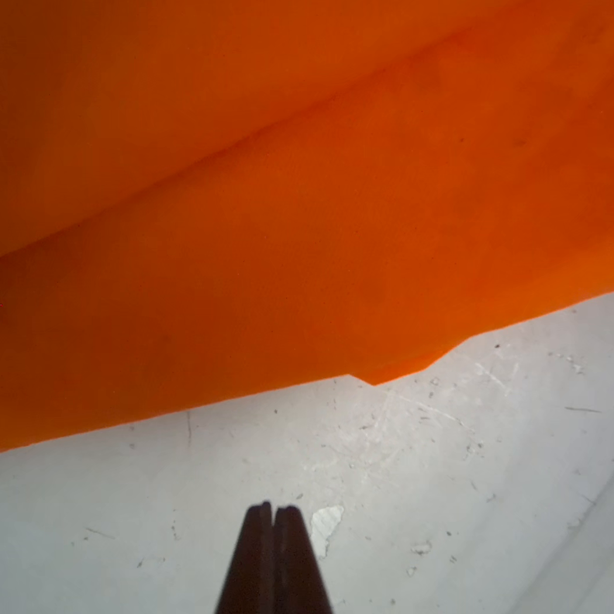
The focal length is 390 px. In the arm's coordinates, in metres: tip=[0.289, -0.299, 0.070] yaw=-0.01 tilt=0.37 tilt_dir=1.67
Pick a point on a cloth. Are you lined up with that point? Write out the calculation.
Cloth: at (110, 192)
Spot straight below the gripper: (285, 436)
Error right in the image ~ -0.049 m
Error up in the image ~ 0.079 m
Image right, in the arm's axes = (cos(yaw), sin(yaw)) = (cos(-0.01), sin(-0.01)) = (1.000, -0.010)
Image up, in the arm's axes = (-sin(yaw), cos(yaw)) = (0.010, 1.000)
Move = error right * image right + error up * image up = -0.049 * (1.000, -0.010) + 0.079 * (0.010, 1.000) = (-0.048, 0.079) m
Target = tip + move = (0.289, -0.299) + (-0.048, 0.079) = (0.241, -0.220) m
Distance to move = sqrt((-0.048)**2 + 0.079**2) = 0.092 m
Lined up (within 0.02 m)? 0.092 >= 0.02, so no
